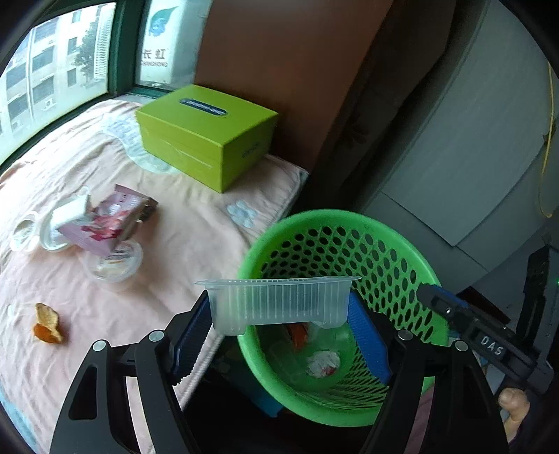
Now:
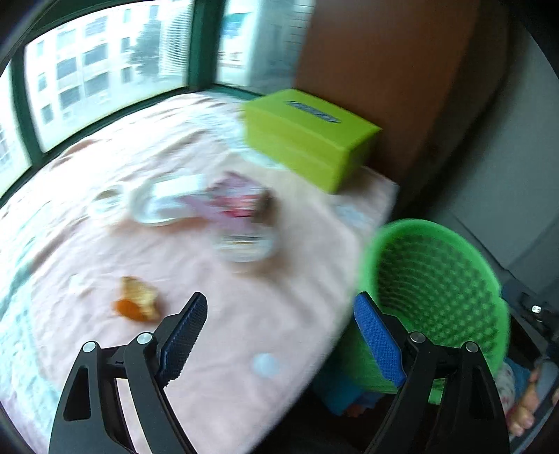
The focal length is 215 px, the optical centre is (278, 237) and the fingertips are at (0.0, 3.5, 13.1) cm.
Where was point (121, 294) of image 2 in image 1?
[37, 320]
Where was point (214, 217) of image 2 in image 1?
[84, 243]
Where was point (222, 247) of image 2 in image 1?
[97, 269]
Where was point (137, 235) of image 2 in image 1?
[48, 261]
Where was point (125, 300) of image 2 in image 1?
[39, 325]
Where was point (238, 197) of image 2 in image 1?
[114, 215]
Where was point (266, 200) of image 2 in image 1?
[140, 214]
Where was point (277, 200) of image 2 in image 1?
[162, 208]
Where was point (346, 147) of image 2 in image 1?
[222, 144]
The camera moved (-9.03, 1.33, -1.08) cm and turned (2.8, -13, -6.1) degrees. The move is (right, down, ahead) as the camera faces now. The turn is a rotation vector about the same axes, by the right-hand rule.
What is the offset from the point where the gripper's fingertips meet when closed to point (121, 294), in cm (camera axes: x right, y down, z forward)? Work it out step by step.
Match in image 1: (37, 320)
Lens distortion: too large to triangulate
Depth by eye ≈ 16.2 cm
Right of the camera ≈ -15.2 cm
Down from the camera ≈ 5.5 cm
From the fingertips = (right, down, depth) - fingertips = (-15.2, 5.5, 16.2) - (0.0, 3.5, 13.1) = (-15.2, 2.0, 3.1) cm
Would the fingertips close on that exact spot? no
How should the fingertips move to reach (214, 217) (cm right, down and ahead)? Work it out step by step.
Match in image 1: (84, 243)
Lens distortion: too large to triangulate
Depth by eye ≈ 19.0 cm
Right of the camera ≈ -5.9 cm
Down from the camera ≈ -1.8 cm
From the fingertips = (right, down, depth) - fingertips = (-5.9, -1.8, 19.0) - (0.0, 3.5, 13.1) = (-5.9, -5.3, 5.9) cm
Would the fingertips close on that exact spot? no
